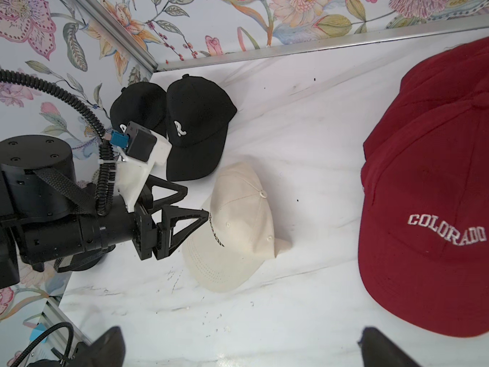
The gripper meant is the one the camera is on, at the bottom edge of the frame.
Q1. Which way and how far, horizontally and vertically, to line the fingers up with the red cap at pixel (479, 168)? [m] Digits only. Positive means left and down.
A1. -0.202, -0.022

Q2. What's the forward offset of the red cap at pixel (479, 168) from the fingertips along the tool axis? [m] Digits only.
A2. 0.137

